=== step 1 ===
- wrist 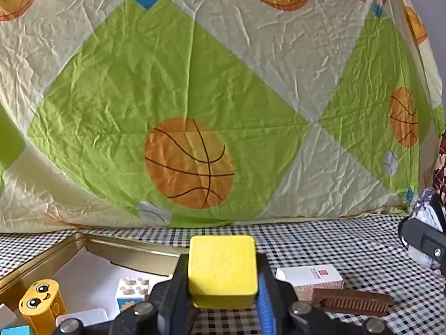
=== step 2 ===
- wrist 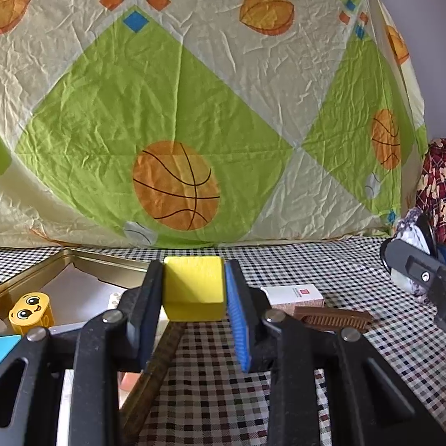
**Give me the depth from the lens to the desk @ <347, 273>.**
386 mm

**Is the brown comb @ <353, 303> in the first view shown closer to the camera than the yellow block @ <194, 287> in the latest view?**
no

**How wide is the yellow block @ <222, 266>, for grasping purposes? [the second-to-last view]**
30 mm

